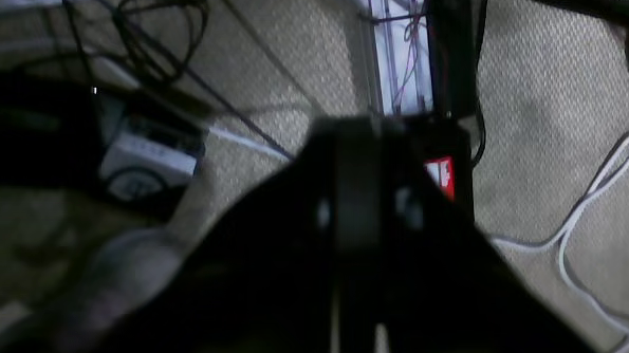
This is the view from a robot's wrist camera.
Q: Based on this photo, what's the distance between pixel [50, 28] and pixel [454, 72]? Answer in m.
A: 0.390m.
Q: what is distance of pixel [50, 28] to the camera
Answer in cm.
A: 53.4cm.
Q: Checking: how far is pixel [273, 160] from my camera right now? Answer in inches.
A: 25.3in.
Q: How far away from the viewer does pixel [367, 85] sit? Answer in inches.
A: 24.6in.
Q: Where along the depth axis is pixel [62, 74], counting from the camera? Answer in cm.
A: 55.6cm.
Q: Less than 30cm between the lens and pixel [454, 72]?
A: Nope.
